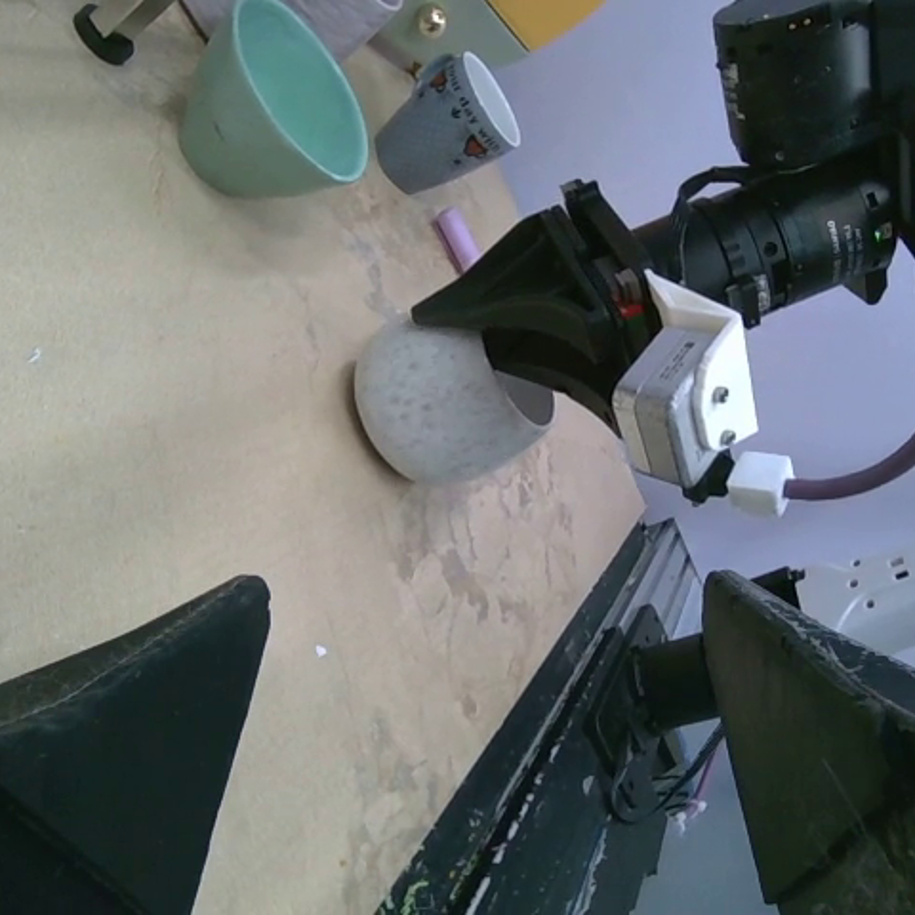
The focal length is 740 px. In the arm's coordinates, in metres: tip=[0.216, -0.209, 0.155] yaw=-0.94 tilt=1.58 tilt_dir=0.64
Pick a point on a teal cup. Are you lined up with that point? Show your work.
Teal cup: at (275, 124)
Where the gripper would land if lowered straight down: (55, 750)
Gap right in the image: about -0.049 m (measured parallel to the ground, though from here the point appears right of the landing spot)
Gap up in the image: about 0.231 m
Image right, in the arm's axes = (cos(yaw), sin(yaw)) = (cos(-0.94), sin(-0.94)) = (0.590, -0.808)
Image up, in the arm's axes = (-sin(yaw), cos(yaw)) = (0.808, 0.590)
Move = gap right * image right + gap up * image up = -0.049 * (0.590, -0.808) + 0.231 * (0.808, 0.590) = (0.158, 0.176) m
Target = tip + move = (0.216, -0.209) + (0.158, 0.176) = (0.374, -0.033) m
Length of the move = sqrt(0.158^2 + 0.176^2) = 0.237 m
Lined up (within 0.02 m)? 0.237 >= 0.02, so no
